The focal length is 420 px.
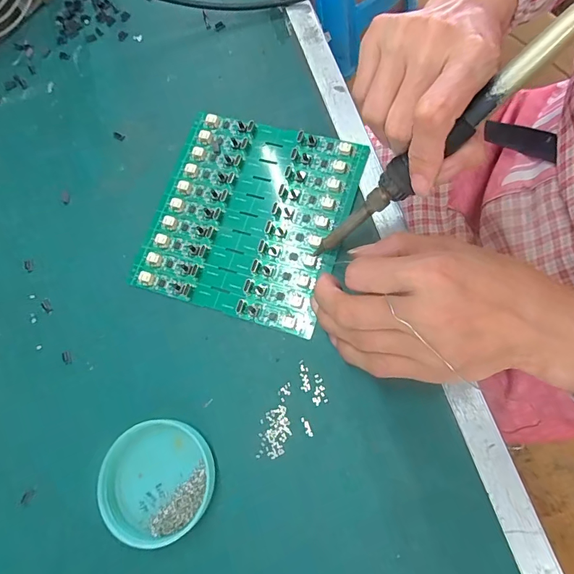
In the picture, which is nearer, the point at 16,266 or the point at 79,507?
the point at 79,507

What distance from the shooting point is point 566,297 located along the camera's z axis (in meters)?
0.215

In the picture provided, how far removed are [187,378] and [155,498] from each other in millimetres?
70

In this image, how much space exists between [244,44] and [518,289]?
0.286 m

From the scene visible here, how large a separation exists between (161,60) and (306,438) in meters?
0.320

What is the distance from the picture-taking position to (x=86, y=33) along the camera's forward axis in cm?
36.7

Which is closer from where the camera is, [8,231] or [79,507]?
[79,507]

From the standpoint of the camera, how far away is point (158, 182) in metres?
0.318

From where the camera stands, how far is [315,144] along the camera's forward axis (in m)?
0.295

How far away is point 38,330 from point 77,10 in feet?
0.939

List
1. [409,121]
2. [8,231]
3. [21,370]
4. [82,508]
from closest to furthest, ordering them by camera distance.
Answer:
[409,121], [82,508], [21,370], [8,231]

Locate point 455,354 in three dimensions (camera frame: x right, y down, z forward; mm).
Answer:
(87, 34, 211)

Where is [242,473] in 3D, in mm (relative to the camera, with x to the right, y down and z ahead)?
(-25, 109, 255)

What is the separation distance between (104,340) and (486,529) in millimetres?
256

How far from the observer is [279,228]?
285 mm

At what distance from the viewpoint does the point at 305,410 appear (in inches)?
10.15

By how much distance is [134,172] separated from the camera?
325 millimetres

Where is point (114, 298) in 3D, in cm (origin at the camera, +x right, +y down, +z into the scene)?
(-11.9, 0.7, 30.1)

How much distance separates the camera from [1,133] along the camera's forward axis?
0.356 meters

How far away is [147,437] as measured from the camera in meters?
0.271

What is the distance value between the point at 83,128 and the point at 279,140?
0.164 meters

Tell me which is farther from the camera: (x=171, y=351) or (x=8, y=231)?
(x=8, y=231)

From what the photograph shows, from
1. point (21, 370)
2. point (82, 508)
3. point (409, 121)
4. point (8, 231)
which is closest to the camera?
point (409, 121)
